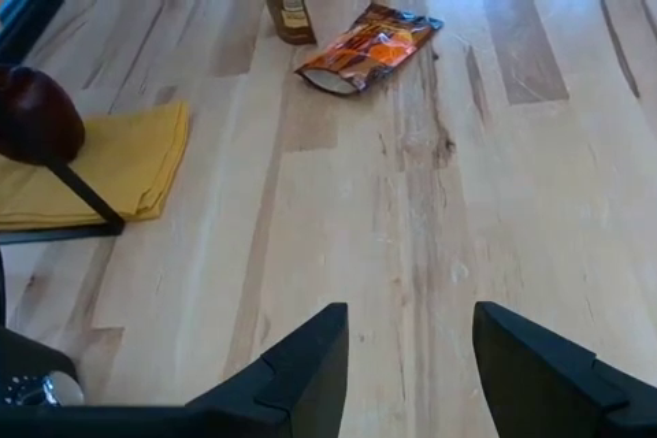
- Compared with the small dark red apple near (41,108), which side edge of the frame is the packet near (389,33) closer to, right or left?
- right
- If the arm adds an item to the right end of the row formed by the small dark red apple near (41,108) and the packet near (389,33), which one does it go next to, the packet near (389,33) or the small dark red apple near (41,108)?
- the packet
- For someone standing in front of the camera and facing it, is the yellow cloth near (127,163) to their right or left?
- right
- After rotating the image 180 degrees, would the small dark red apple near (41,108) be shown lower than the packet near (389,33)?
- no
